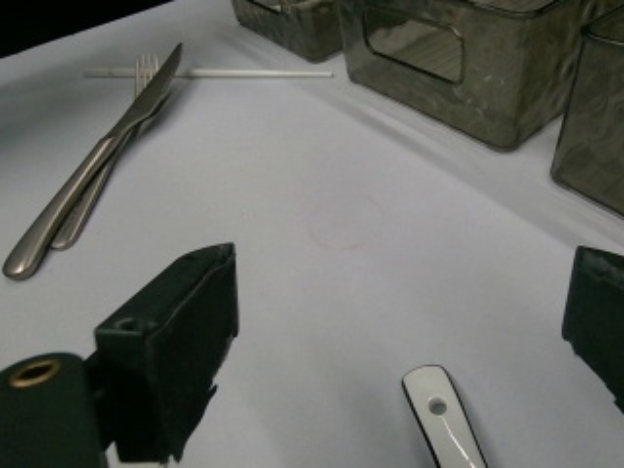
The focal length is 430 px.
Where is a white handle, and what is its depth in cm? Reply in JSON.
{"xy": [426, 383], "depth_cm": 15.2}
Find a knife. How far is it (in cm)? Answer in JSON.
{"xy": [26, 254], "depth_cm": 22.8}
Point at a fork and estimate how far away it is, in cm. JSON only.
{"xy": [147, 63], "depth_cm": 39.8}
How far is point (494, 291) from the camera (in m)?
0.181
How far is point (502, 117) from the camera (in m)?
0.226
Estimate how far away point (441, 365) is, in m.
0.162
